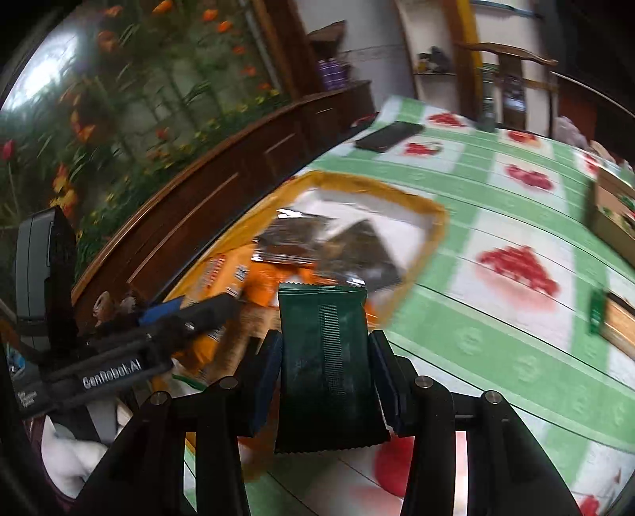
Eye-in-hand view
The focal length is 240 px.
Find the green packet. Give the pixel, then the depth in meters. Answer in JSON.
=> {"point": [328, 361], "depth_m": 0.104}
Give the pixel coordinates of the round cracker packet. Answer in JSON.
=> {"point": null}
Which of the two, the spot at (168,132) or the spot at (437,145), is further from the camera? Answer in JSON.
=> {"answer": "spot at (168,132)"}
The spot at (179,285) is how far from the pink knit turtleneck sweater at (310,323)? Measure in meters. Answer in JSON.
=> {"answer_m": null}
